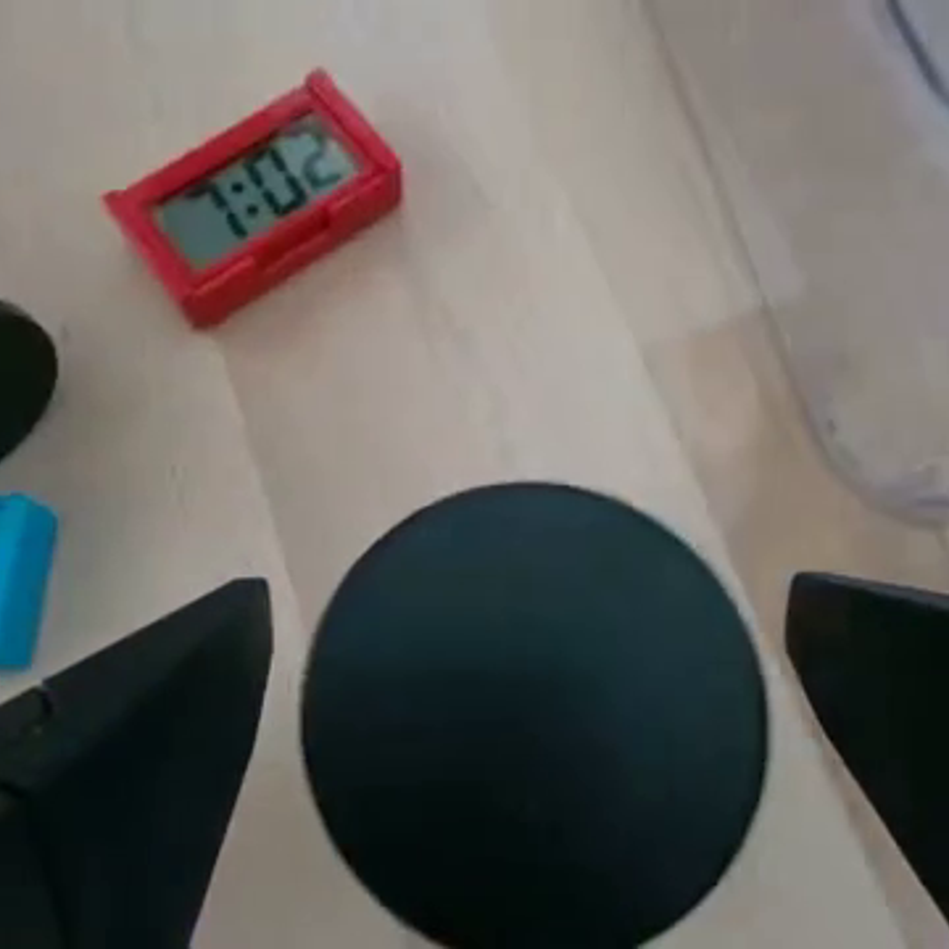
Query: If this photo were mirrored side-to-side, on which side of centre would the red timer be: left or right?
Result: right
Query: Is the claim 'the red timer is not on the left side of the photo' correct?
Result: no
